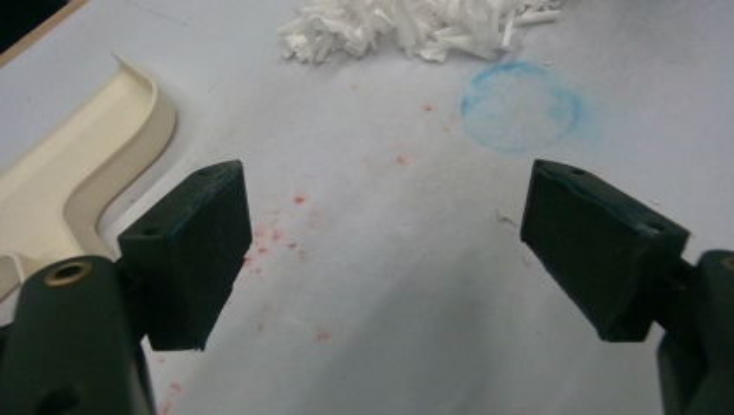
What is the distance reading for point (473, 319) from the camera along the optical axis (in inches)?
4.70

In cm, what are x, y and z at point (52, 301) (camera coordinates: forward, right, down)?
(6.2, -5.2, 1.6)

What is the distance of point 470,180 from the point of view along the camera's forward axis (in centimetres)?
14.4

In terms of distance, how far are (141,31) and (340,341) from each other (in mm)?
285

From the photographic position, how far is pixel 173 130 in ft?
0.69

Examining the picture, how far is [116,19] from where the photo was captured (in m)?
0.30

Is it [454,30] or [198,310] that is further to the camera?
[454,30]

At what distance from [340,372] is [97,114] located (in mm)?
225

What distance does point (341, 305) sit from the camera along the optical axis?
0.13 meters

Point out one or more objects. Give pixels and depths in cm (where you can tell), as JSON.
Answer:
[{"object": "dustpan", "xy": [78, 173]}, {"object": "shreds", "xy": [416, 26], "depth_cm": 18.9}, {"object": "faint blue ring", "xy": [520, 108]}]

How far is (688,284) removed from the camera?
0.07 m

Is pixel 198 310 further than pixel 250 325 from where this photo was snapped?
No

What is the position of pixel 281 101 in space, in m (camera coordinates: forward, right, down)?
(0.196, -0.045, -0.056)

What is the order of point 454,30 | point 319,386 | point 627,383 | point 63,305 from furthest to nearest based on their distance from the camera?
point 454,30 → point 319,386 → point 627,383 → point 63,305

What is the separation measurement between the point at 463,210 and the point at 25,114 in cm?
31.4

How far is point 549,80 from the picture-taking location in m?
0.16

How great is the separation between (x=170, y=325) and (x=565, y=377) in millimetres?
103

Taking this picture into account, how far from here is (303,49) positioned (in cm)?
20.7
